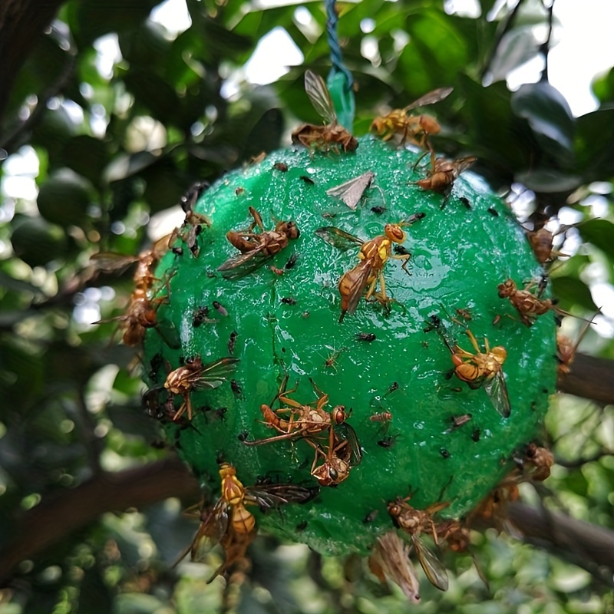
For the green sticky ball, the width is 5.6 cm.
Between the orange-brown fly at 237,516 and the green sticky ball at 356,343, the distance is 2.9 cm.
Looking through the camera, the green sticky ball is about 13.3 cm away.
